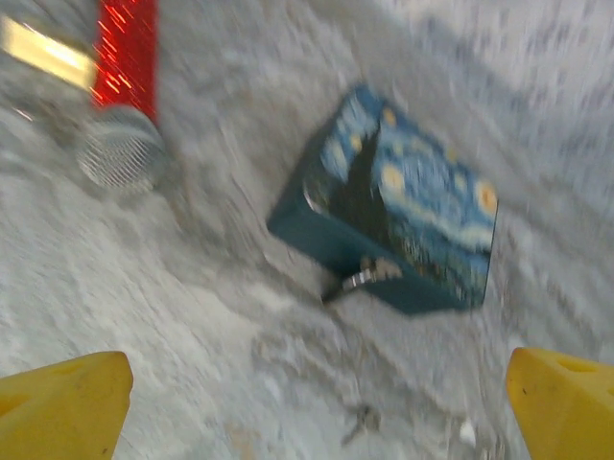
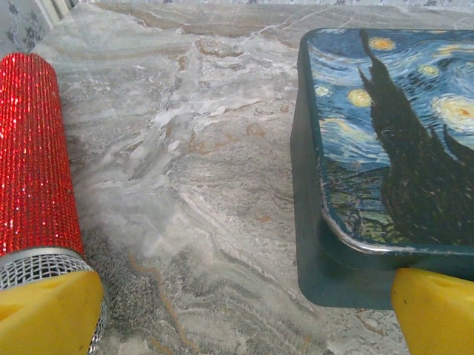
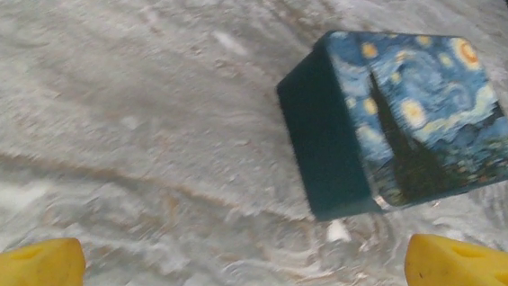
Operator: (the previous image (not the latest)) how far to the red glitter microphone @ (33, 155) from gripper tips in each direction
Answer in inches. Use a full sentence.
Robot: In gripper coordinates, the offset from the fingertips to the red glitter microphone @ (33, 155) is 4.6 inches to the left, 0.6 inches up and 3.1 inches forward.
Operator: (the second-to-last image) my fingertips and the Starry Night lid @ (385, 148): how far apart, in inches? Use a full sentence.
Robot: The distance separating the Starry Night lid @ (385, 148) from the fingertips is 2.7 inches.
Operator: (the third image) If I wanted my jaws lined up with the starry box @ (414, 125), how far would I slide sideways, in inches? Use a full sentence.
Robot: The lateral offset of the starry box @ (414, 125) from the gripper fingertips is 4.7 inches to the right.
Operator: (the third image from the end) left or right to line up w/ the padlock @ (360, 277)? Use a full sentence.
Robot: Relative to my fingers, the padlock @ (360, 277) is on my right.
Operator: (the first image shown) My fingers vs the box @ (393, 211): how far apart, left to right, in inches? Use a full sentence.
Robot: The side offset from the fingertips to the box @ (393, 211) works out to 2.2 inches to the right.
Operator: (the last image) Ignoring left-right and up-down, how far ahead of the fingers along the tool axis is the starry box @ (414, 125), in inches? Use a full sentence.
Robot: For the fingertips to be even with the starry box @ (414, 125), the arm must advance 6.1 inches.
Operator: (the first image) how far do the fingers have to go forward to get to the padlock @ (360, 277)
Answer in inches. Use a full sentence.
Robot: The approach-axis offset between the TCP and the padlock @ (360, 277) is 6.9 inches.
